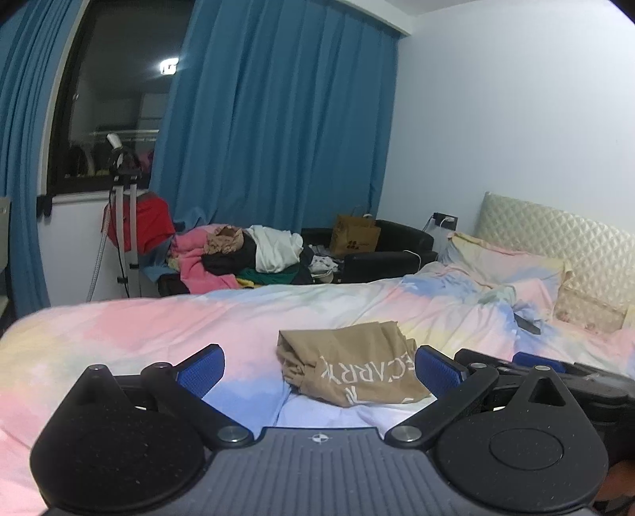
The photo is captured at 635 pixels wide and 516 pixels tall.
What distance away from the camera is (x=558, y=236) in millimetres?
1059

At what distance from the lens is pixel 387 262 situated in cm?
147.4

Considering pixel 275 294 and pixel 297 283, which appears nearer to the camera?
pixel 275 294

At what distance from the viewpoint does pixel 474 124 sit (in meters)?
1.480

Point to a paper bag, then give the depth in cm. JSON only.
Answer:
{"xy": [355, 236], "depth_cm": 189.6}

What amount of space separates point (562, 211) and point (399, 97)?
4.939 feet

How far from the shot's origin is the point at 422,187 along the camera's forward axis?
6.179ft

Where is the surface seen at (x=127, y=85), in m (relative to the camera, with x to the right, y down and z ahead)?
(-1.246, -1.224, 1.301)

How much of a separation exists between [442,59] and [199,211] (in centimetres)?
195.9

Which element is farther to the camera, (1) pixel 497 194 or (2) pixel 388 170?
(2) pixel 388 170

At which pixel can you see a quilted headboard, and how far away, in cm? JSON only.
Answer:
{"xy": [556, 246], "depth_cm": 107.0}

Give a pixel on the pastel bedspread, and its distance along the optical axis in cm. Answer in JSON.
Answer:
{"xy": [139, 330], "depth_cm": 52.2}

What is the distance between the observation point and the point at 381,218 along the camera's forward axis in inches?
86.73

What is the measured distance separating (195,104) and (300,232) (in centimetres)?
106.4

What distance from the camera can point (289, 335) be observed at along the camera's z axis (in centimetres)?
53.2

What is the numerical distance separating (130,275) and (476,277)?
165.0 cm

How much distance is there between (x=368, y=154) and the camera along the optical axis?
203.8 cm

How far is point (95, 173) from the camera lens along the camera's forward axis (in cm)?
137.5

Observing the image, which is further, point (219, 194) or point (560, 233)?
point (219, 194)

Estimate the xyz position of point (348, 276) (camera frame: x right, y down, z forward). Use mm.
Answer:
(131, 6, 1424)
